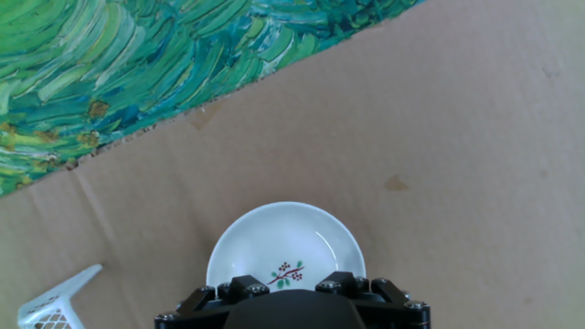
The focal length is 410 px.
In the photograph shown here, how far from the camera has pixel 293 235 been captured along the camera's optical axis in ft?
0.851

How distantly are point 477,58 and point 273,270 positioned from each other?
213 mm

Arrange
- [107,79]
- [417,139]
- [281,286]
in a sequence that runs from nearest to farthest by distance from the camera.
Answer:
[281,286] → [107,79] → [417,139]

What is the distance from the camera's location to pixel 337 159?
0.287 meters

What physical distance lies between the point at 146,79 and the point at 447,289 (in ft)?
0.865

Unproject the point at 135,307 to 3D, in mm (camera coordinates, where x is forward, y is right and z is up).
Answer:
(276, -109, -99)

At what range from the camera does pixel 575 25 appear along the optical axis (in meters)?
0.305

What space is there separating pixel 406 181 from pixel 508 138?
0.085m

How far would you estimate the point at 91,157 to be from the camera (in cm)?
26.9

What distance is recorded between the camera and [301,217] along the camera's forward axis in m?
0.264

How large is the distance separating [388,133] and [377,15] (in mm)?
86

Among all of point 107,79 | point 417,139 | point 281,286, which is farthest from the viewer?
point 417,139

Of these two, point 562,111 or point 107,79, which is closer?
point 107,79

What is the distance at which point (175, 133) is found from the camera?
0.904 feet

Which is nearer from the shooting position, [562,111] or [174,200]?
[174,200]

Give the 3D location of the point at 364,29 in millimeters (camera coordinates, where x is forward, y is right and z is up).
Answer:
(290, 51, 97)

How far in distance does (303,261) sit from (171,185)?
0.105 m

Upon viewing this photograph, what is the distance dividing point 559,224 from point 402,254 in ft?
0.414

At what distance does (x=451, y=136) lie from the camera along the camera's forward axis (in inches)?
11.66

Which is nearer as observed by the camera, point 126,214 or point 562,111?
point 126,214

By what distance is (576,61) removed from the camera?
305 mm

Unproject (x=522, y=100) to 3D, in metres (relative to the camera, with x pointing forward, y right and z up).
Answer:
(0.301, 0.171, 0.047)

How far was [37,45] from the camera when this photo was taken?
0.267m
